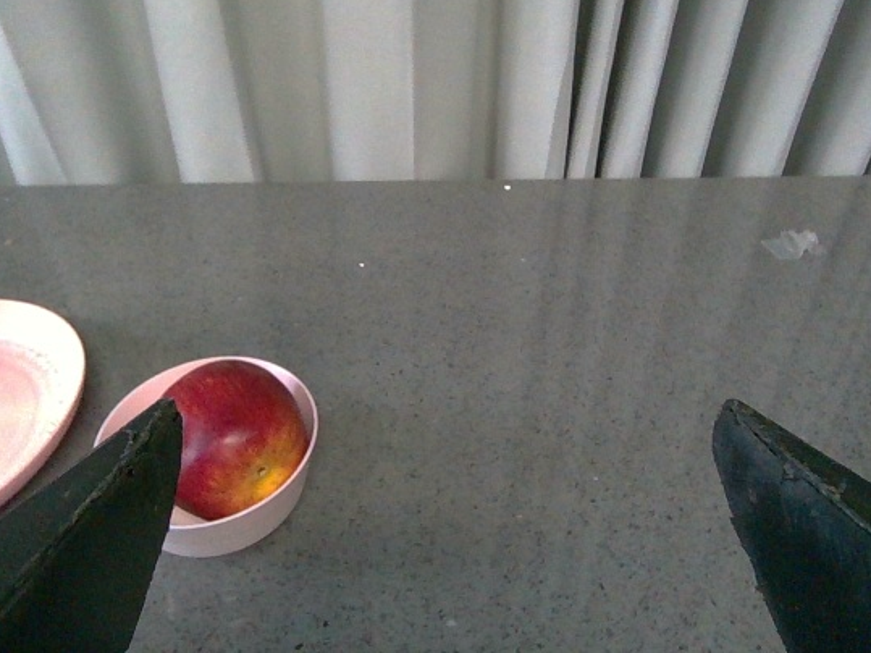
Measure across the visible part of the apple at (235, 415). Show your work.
True size ≈ 7.5 cm
Endpoints: (229, 360), (247, 506)
Apparent size = √((247 − 229)² + (506 − 360)²) = 147 px
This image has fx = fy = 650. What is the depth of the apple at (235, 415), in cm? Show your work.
Distance = focal length × true size ÷ apparent size = 650 × 7.5 ÷ 147 = 33.2 cm
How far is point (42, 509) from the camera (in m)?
0.074
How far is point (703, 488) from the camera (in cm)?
36.5
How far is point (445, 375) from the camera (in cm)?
44.6
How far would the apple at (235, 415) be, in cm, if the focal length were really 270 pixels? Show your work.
Distance = focal length × true size ÷ apparent size = 270 × 7.5 ÷ 147 = 13.8 cm
